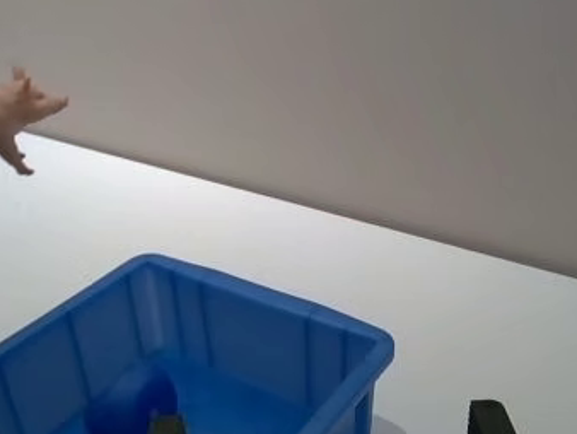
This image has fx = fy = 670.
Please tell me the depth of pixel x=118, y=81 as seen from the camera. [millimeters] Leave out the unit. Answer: 714
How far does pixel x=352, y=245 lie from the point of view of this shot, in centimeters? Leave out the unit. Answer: 57.0
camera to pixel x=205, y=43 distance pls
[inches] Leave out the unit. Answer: 25.1
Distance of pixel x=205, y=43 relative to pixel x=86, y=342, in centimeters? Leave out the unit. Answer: 34.2
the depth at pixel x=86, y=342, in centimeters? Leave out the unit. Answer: 39.1
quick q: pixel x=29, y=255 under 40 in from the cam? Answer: Yes
